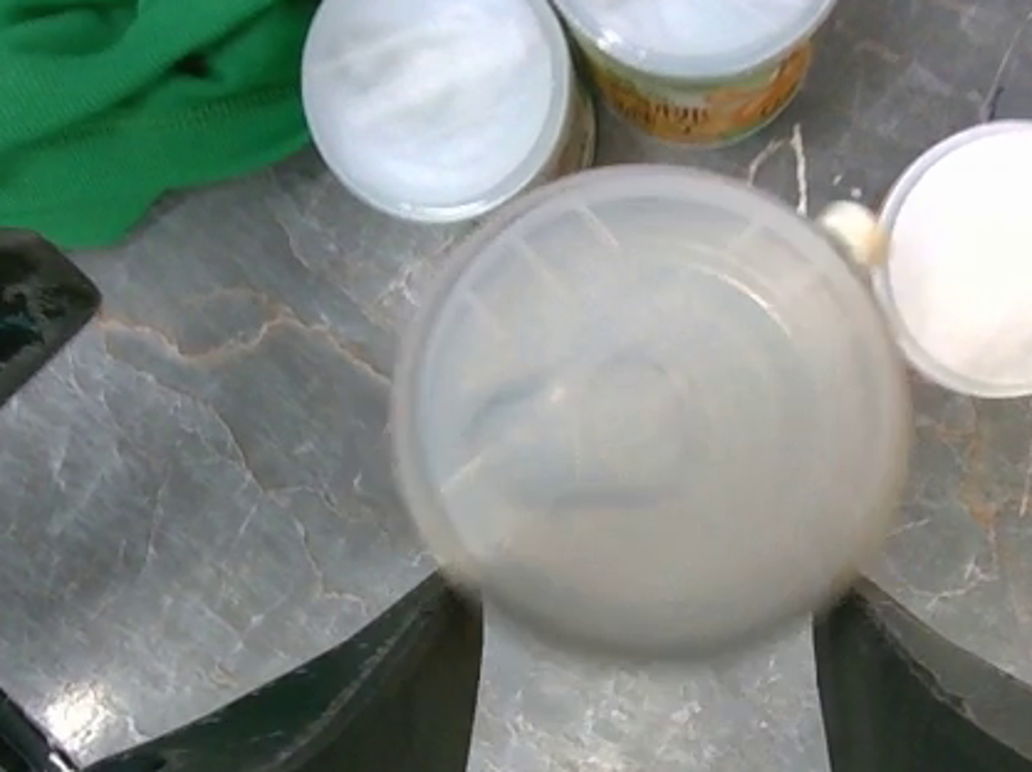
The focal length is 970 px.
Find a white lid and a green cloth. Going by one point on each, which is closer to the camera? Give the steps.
White lid: pixel (436, 63), depth ≈ 23.7 cm
Green cloth: pixel (82, 50), depth ≈ 27.6 cm
Depths: 23.7 < 27.6
Closer: white lid
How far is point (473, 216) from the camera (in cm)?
24.3
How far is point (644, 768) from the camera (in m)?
0.331
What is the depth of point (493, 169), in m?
0.240
